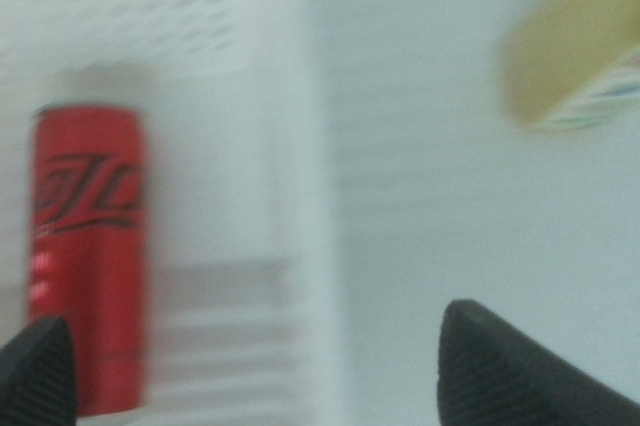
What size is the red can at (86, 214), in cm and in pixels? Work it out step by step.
Actual size ~ 12.8 cm
Edges: (86, 105), (86, 416)
Size in the image = 416 - 105 = 311 px
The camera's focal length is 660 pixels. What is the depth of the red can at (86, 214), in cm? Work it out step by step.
Distance = focal length * actual size / size in the image = 660 * 12.8 / 311 = 27.2 cm
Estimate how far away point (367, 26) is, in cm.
36.4
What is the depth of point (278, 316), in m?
0.336
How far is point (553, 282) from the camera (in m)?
0.336
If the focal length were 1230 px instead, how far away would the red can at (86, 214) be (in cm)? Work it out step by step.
Distance = focal length * actual size / size in the image = 1230 * 12.8 / 311 = 50.6 cm
